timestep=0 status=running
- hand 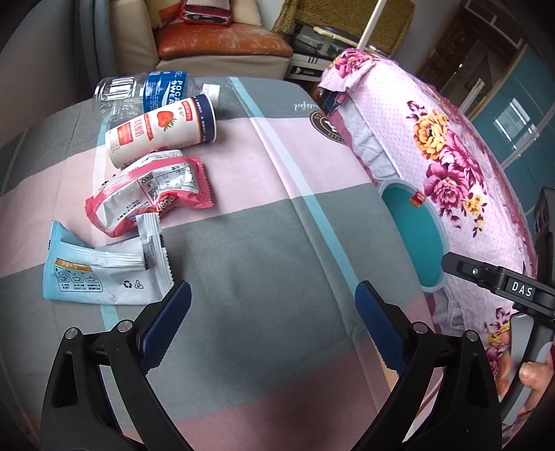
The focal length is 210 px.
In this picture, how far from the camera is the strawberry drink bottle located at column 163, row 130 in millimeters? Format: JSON {"result_mm": 165}
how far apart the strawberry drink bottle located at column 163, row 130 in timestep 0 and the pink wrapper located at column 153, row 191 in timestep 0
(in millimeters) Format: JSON {"result_mm": 60}
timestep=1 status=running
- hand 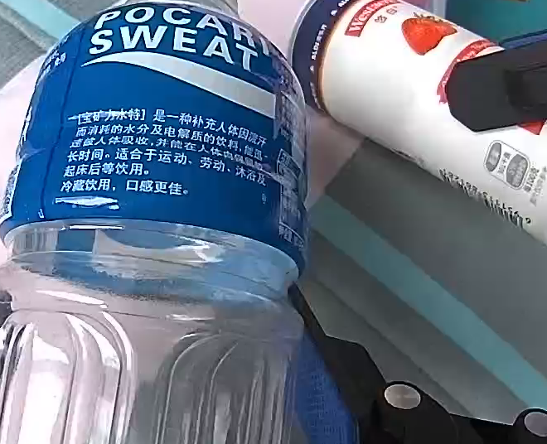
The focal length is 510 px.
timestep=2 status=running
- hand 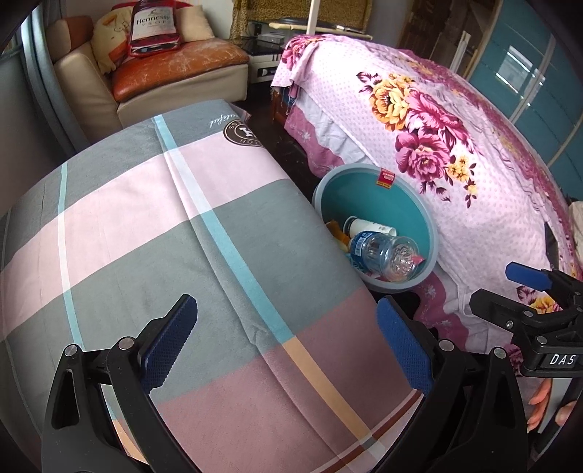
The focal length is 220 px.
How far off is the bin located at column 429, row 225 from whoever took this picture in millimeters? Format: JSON {"result_mm": 348}
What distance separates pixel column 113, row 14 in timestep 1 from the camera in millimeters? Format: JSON {"result_mm": 91}
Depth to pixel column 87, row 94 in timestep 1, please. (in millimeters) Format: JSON {"result_mm": 83}
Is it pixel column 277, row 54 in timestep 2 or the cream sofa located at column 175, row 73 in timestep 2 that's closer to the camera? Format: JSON {"result": "cream sofa located at column 175, row 73 in timestep 2"}
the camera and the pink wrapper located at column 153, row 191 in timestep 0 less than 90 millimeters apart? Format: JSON {"result": false}
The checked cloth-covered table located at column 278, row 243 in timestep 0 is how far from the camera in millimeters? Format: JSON {"result_mm": 188}
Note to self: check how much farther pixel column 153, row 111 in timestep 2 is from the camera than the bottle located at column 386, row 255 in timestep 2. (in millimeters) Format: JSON {"result_mm": 458}
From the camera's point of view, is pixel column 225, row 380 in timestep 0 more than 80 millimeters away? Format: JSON {"result": true}
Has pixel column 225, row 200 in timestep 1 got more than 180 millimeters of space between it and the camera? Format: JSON {"result": false}
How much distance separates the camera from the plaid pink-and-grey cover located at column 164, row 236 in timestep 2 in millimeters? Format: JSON {"result_mm": 217}
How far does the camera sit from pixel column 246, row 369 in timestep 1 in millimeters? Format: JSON {"result_mm": 95}
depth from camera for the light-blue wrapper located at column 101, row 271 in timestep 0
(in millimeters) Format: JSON {"result_mm": 107}
